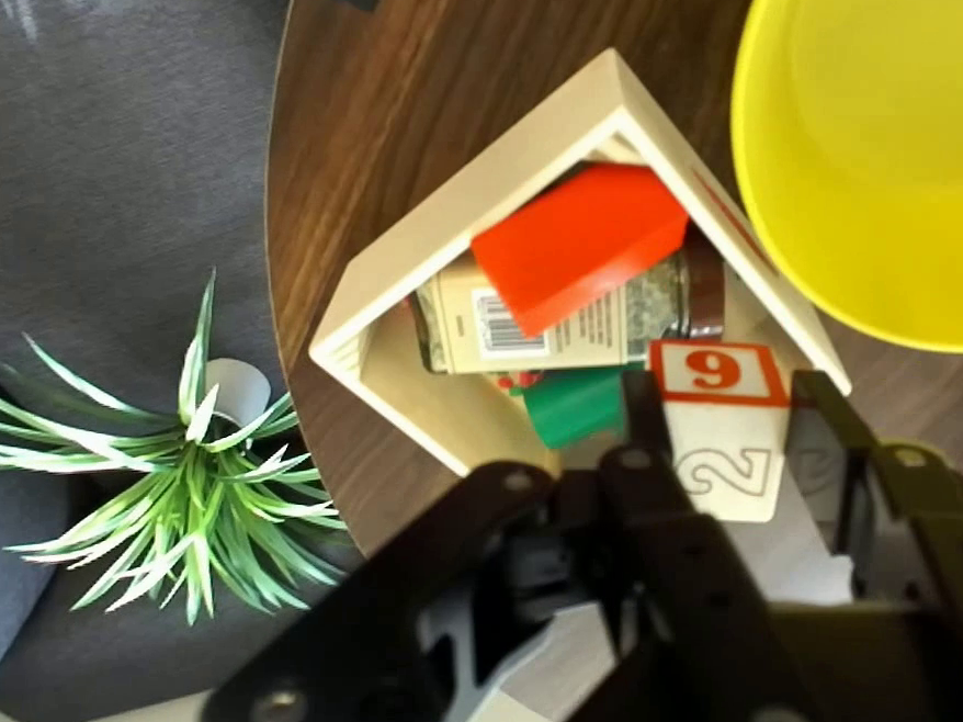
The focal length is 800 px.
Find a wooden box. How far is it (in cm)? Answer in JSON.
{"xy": [601, 122], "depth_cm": 22.2}
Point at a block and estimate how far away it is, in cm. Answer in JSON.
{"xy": [582, 239], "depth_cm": 23.8}
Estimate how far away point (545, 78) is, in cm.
27.6
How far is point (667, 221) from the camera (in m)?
0.238
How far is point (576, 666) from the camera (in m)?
0.484
